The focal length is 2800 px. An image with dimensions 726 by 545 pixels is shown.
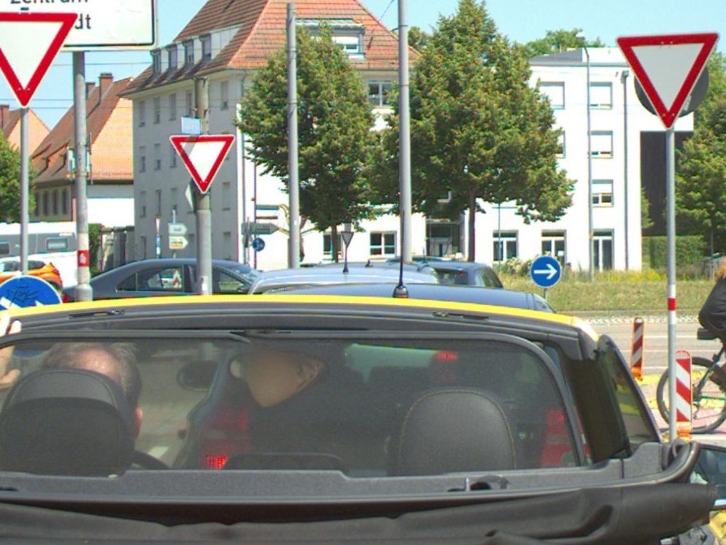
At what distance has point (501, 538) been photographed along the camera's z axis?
374 cm

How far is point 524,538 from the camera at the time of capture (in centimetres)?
372

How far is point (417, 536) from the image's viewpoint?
3734 mm

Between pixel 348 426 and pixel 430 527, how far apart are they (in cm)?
80

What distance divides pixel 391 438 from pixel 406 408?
2.2 inches

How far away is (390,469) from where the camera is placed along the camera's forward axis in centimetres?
462

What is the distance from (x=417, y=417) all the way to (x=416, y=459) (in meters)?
0.07

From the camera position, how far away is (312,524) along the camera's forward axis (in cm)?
382

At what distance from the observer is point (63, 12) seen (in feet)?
70.0

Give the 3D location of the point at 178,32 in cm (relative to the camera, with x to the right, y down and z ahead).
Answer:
(-169, -218, 2568)

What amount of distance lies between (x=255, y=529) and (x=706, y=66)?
17.9 m

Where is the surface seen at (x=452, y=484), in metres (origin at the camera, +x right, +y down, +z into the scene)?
(0.15, 0.35, 4.63)

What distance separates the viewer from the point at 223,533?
379cm

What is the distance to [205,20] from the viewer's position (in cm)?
2607

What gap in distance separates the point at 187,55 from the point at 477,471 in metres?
21.4

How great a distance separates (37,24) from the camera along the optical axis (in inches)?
843

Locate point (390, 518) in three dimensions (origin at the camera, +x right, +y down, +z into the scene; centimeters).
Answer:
(4, 33, 382)

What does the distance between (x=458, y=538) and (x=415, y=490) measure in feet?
2.94
